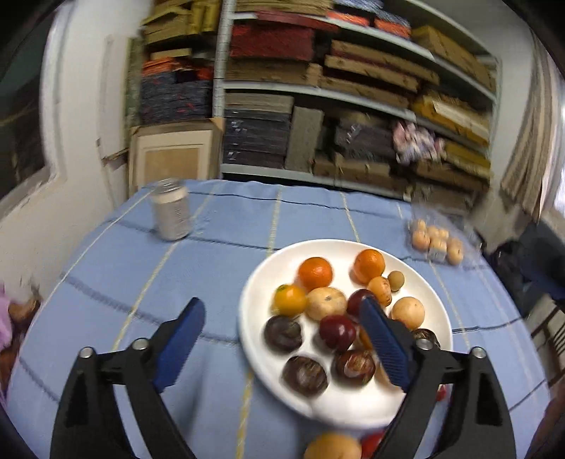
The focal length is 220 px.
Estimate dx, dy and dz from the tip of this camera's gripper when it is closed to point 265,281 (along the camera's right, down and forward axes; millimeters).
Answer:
(-21, 13, 122)

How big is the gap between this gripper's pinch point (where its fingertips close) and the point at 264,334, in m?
0.091

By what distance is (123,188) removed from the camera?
1.160 m

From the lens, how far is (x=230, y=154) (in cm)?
122.3

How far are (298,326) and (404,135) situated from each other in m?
1.316

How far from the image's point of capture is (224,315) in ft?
0.778

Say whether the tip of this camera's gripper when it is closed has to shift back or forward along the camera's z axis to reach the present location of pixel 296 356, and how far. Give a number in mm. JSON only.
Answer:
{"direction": "forward", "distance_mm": 44}

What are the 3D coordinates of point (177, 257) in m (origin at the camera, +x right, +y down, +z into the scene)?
(-0.163, 0.026, 0.304)

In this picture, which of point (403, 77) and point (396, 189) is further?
point (396, 189)

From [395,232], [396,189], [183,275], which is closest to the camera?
[183,275]

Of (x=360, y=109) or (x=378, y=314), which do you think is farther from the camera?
(x=360, y=109)

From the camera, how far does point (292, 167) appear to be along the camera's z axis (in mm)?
1275

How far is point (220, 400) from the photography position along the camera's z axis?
15.7 centimetres

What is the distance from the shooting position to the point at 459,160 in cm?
97.6

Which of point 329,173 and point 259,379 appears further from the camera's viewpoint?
point 329,173

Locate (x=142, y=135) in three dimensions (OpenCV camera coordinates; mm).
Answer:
(-898, -666, 1043)

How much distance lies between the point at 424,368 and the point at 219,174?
1.364 metres

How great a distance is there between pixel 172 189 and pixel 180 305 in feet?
0.573

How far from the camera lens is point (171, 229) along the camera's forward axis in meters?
0.318

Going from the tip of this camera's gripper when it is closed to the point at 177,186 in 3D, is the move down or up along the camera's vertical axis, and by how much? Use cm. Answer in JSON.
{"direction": "up", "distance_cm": 12.0}

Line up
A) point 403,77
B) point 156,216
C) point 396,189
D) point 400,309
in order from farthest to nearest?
point 396,189 > point 403,77 > point 156,216 > point 400,309

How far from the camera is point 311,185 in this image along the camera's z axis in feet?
4.256

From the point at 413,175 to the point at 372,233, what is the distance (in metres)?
1.033

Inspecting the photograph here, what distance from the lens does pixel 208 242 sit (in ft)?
1.130

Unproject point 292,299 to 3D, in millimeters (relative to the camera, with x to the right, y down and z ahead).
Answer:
(9, 61, 219)

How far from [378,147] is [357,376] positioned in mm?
1277

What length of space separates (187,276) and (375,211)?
0.437 m
